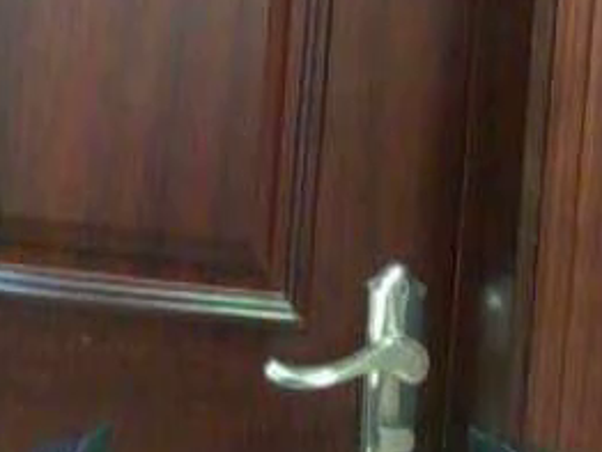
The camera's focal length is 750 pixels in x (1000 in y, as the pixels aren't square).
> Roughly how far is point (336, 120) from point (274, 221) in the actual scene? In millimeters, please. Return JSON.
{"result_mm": 72}
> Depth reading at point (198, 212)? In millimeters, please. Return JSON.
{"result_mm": 540}
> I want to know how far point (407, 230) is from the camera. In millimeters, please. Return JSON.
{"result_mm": 566}
